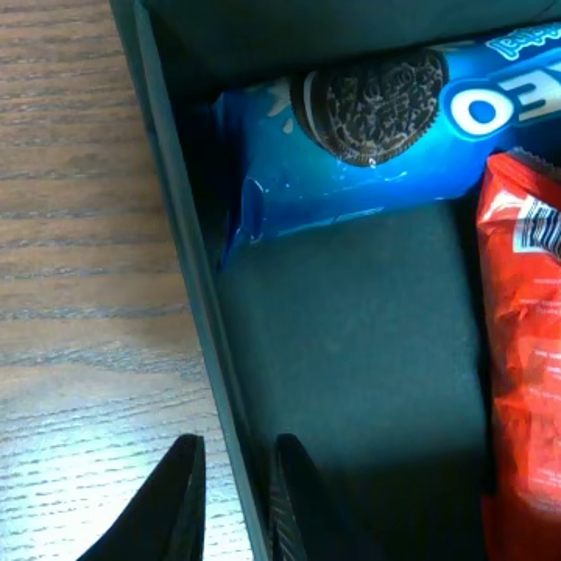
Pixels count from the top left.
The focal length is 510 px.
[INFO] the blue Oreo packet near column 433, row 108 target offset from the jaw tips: 52 mm right / 55 mm up / 65 mm forward.
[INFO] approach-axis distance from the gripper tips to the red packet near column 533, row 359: 41 mm.
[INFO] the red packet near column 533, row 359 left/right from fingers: 81 mm right.
